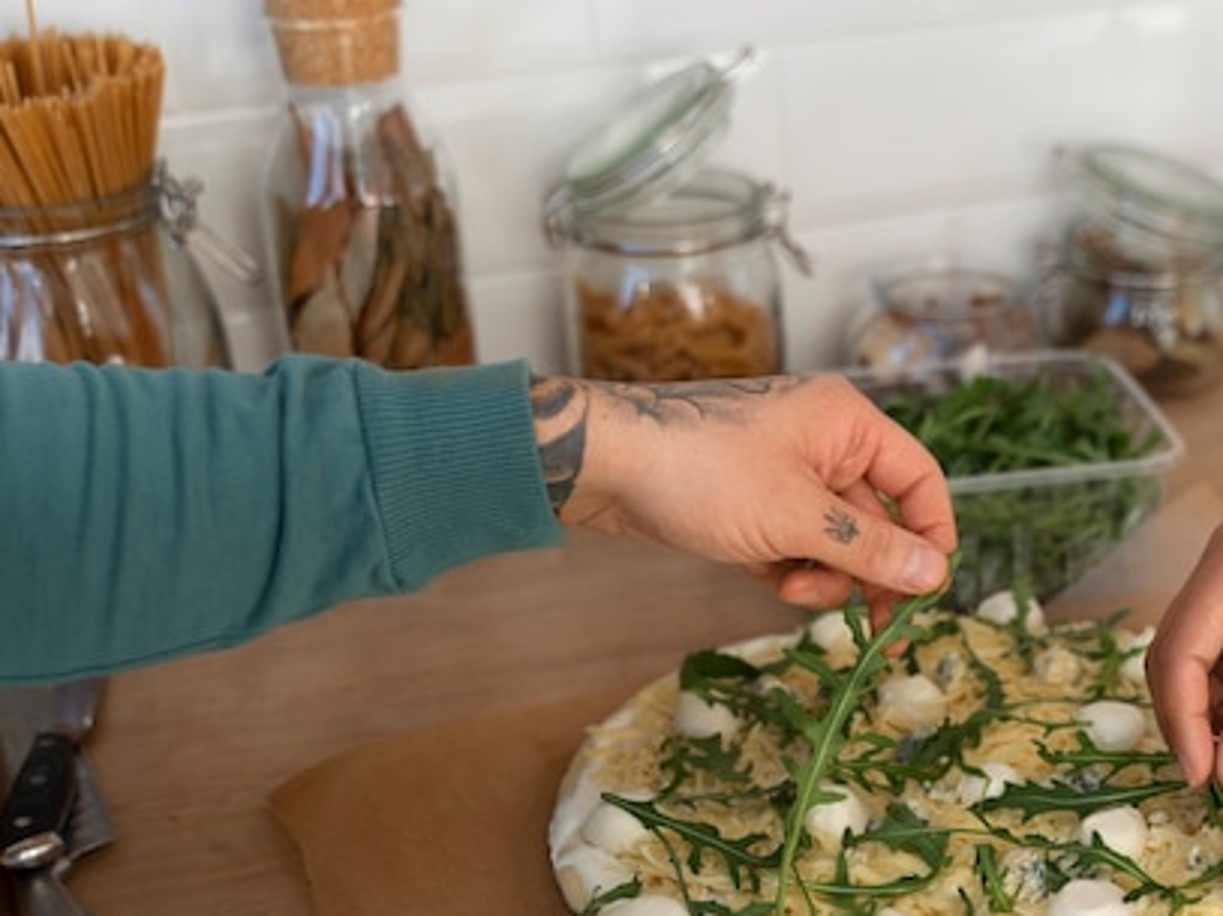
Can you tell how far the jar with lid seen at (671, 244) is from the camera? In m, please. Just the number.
1.44
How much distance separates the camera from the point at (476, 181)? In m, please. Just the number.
1.48
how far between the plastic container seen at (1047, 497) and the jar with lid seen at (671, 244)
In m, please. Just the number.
0.23
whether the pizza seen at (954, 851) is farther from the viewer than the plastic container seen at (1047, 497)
no
